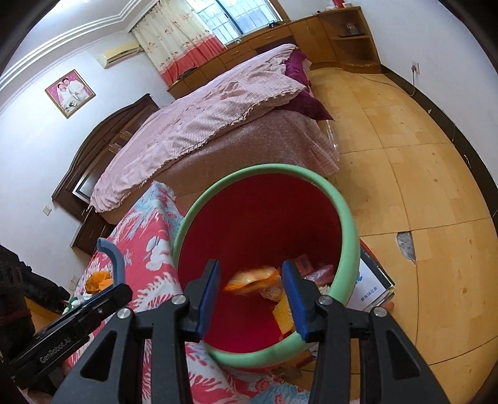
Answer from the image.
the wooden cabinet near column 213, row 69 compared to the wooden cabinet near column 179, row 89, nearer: The wooden cabinet near column 213, row 69
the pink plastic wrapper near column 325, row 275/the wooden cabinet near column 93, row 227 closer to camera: The pink plastic wrapper
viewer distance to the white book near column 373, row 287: 0.292 m
